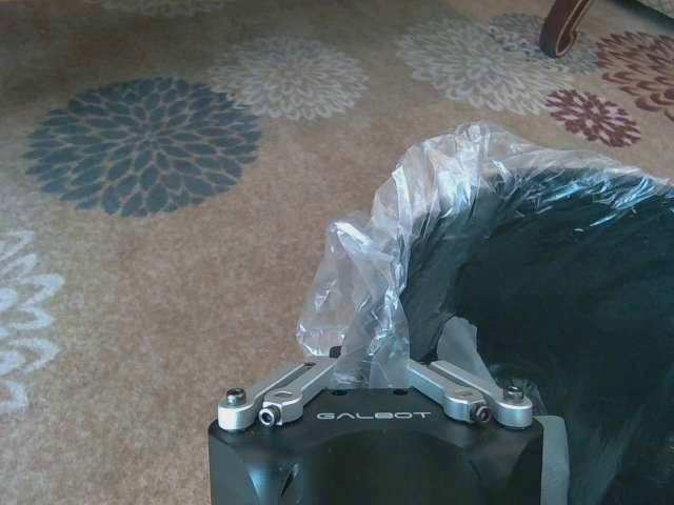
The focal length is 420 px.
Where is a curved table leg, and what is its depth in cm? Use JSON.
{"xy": [558, 34], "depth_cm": 103.6}
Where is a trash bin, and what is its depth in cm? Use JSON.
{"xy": [543, 246], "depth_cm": 23.4}
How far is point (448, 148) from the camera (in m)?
0.211
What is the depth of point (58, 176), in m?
0.637
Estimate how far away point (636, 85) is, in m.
1.053
